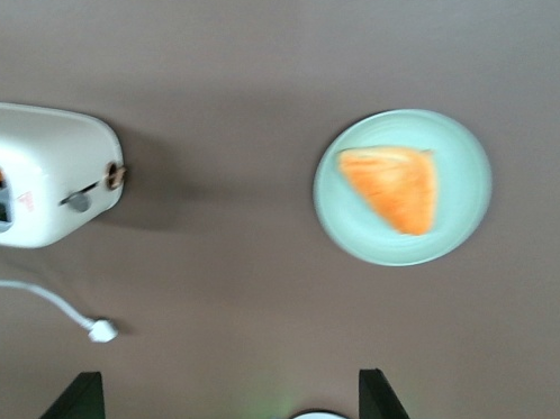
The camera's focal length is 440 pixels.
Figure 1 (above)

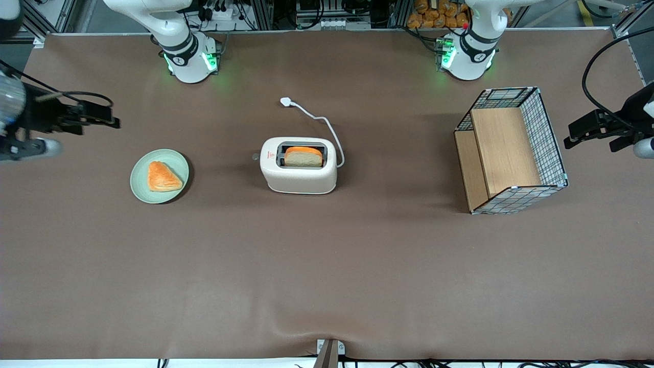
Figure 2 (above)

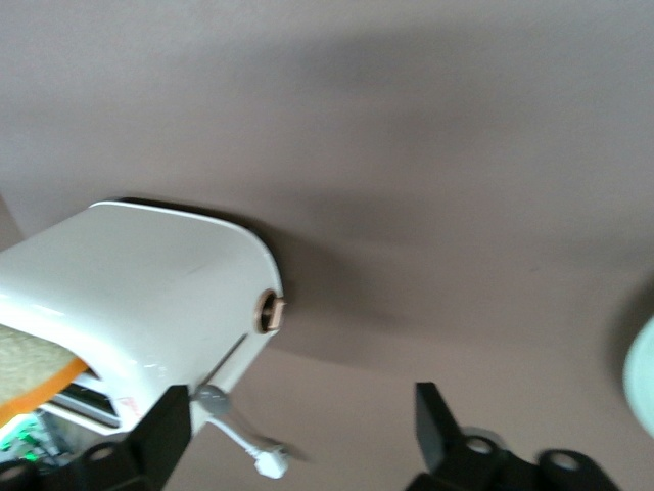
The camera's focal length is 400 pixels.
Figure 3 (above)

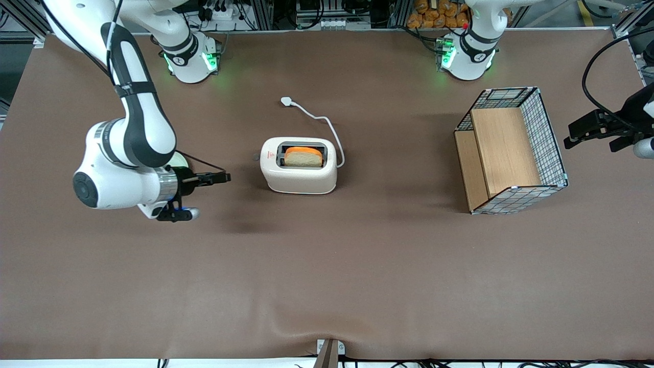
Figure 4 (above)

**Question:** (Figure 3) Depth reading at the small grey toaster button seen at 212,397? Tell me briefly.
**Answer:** Estimated at 0.260 metres.

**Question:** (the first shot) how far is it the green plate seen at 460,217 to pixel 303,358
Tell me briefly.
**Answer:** Best guess: 0.316 metres.

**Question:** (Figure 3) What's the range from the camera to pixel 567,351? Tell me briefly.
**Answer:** About 0.300 metres.

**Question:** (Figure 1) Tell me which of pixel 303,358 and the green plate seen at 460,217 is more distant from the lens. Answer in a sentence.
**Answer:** Pixel 303,358 lies farther out.

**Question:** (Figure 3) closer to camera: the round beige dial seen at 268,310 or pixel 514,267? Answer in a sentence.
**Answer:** That would be pixel 514,267.

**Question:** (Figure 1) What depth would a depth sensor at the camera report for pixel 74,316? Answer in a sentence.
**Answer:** Its depth is about 0.690 metres.

